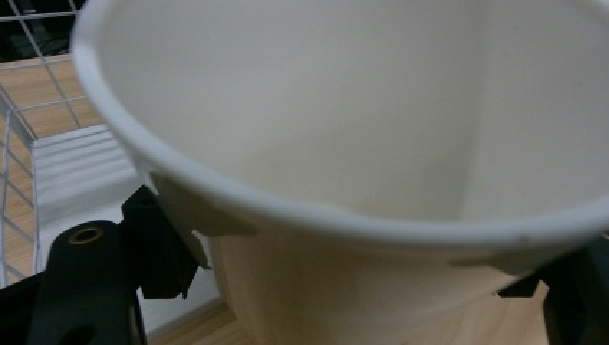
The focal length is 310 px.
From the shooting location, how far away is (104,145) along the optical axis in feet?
0.695

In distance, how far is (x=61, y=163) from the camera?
0.658 feet

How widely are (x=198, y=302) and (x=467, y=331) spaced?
136 millimetres

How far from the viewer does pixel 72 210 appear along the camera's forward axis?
0.177 metres

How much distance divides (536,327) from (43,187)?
0.957 feet

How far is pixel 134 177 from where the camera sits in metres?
0.194

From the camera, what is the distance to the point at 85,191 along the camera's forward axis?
18.6cm

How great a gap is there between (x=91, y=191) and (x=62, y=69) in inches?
6.53

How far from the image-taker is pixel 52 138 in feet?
0.711

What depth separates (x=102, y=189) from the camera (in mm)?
187

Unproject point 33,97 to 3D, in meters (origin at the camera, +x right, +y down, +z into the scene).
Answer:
(-0.218, -0.061, 0.248)

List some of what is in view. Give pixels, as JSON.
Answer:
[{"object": "cup", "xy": [359, 144]}]

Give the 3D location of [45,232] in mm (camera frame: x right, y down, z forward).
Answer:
(-142, 33, 170)

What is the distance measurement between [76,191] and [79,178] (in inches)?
0.41

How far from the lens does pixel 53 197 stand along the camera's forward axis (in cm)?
18.4
